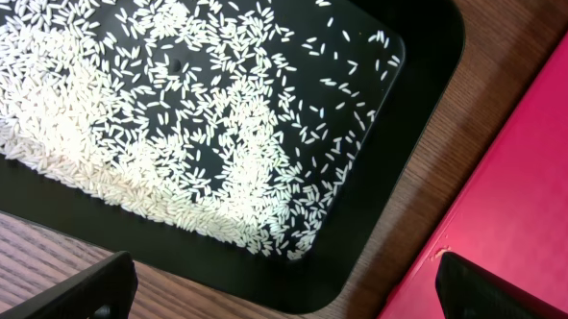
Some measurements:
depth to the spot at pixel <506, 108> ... 22 centimeters.
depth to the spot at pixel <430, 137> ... 21 centimeters.
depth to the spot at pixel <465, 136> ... 22 centimeters.
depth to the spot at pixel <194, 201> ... 19 centimeters.
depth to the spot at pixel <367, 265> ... 22 centimeters.
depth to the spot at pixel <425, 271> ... 23 centimeters.
